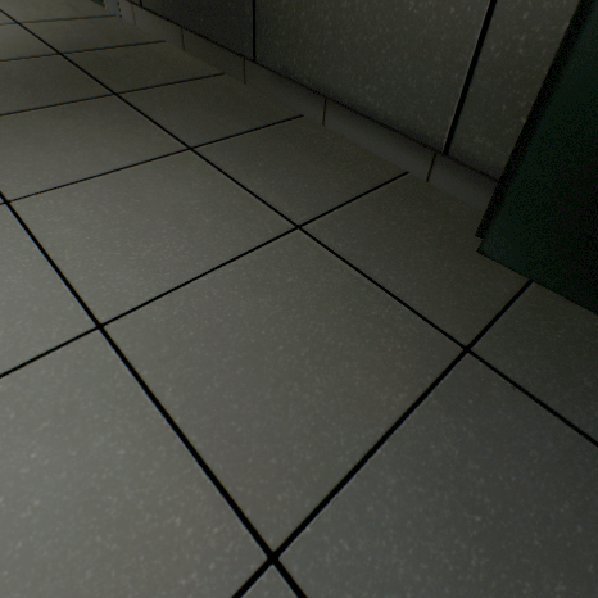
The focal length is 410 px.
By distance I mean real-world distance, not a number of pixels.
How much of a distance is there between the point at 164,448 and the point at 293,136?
1090 mm

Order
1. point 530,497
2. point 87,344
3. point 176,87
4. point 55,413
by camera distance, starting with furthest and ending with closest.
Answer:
1. point 176,87
2. point 87,344
3. point 55,413
4. point 530,497

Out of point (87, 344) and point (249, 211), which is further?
point (249, 211)

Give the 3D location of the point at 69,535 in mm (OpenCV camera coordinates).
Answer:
(-291, 300, 579)

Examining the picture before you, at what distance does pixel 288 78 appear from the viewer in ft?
4.90

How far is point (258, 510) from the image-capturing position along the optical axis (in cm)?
61

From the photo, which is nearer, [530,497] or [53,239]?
[530,497]

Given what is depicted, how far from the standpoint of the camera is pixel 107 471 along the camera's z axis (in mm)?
633

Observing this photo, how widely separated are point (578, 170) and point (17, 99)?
1.70m

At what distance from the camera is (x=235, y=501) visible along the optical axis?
61 cm

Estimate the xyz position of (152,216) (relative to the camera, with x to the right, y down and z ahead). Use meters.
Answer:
(-0.36, -0.21, 1.04)

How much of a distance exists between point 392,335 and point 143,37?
2034 millimetres

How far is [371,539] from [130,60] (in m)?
1.98

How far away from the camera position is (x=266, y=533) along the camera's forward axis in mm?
587

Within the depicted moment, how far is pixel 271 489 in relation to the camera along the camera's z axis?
0.62 m

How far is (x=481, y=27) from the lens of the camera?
928 mm

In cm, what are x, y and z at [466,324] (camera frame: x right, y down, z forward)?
(36, 5, 86)

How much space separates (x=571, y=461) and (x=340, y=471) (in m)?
0.39

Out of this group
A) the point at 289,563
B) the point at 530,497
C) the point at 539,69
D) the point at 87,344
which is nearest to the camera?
the point at 289,563

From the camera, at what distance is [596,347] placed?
2.73 ft

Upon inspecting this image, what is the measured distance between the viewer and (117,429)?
2.21 feet

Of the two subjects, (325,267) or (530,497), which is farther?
(325,267)

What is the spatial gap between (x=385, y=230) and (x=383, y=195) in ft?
0.55
